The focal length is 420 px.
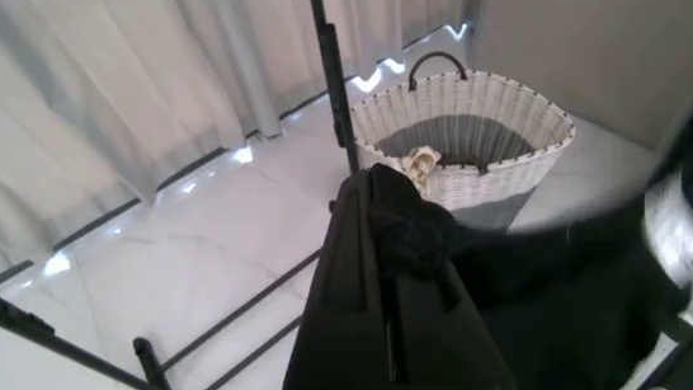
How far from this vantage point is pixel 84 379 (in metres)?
1.146

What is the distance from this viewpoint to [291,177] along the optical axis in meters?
1.550

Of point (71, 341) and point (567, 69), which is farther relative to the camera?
point (567, 69)

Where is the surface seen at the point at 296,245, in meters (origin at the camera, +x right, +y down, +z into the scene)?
(-0.165, 0.168, 1.345)

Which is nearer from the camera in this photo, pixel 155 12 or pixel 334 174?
pixel 155 12

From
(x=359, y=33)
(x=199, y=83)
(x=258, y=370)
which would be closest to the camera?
(x=258, y=370)

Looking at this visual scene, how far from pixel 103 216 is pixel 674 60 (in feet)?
6.425

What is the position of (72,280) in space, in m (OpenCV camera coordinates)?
(-0.941, 0.293, 1.376)

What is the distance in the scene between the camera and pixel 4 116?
3.745 feet

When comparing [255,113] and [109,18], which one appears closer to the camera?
[109,18]

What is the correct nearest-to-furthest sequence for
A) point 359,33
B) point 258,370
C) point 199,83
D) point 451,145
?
point 258,370, point 451,145, point 199,83, point 359,33

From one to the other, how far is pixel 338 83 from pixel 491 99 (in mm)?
467

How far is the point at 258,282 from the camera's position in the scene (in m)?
1.276

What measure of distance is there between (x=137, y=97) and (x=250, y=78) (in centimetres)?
38.6

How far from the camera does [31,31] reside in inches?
41.92

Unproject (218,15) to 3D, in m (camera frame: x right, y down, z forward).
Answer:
(-0.406, -0.570, 1.291)

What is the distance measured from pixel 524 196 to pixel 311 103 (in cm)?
106.3

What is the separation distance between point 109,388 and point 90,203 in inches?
26.63

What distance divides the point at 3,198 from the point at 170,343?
0.726 meters

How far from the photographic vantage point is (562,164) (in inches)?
55.56

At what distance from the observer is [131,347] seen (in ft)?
3.919

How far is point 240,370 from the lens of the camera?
3.629 ft

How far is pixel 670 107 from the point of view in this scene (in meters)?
1.294
